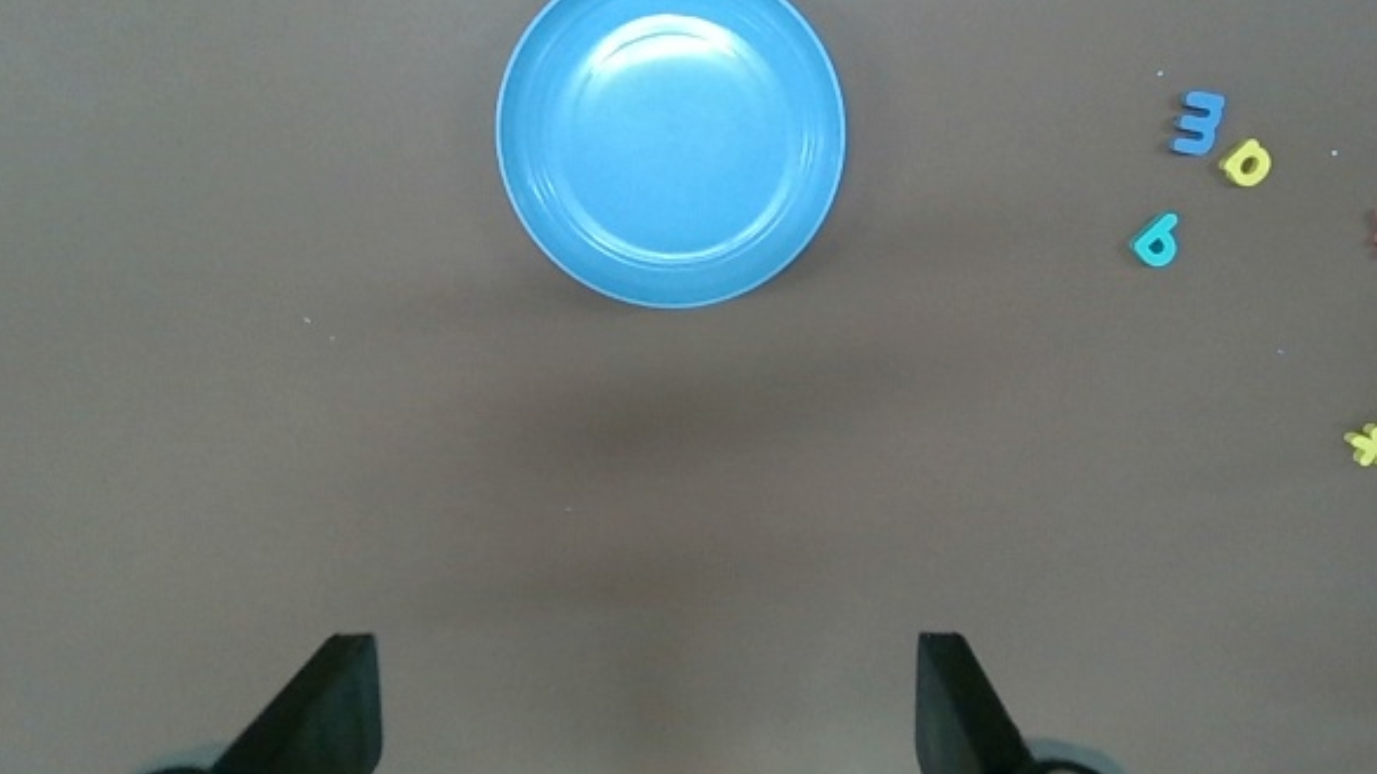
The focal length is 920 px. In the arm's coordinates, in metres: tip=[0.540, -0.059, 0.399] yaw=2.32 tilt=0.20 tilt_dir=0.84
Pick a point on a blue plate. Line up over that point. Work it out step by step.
Blue plate: pixel (672, 130)
Going straight down, the gripper lands at: (678, 227)
Gap right in the picture: about -0.003 m
Gap up in the picture: about 0.056 m
Picture right, in the arm's axes = (cos(yaw), sin(yaw)) = (cos(2.32), sin(2.32)) = (-0.681, 0.732)
Picture up, in the arm's axes = (-sin(yaw), cos(yaw)) = (-0.732, -0.681)
Move = gap right * picture right + gap up * picture up = -0.003 * (-0.681, 0.732) + 0.056 * (-0.732, -0.681) = (-0.039, -0.040) m
Goal = tip + move = (0.540, -0.059) + (-0.039, -0.040) = (0.501, -0.099) m
Distance to move = sqrt((-0.039)^2 + (-0.040)^2) = 0.056 m
Lined up before the move (within 0.02 m)? 0.056 >= 0.02, so no
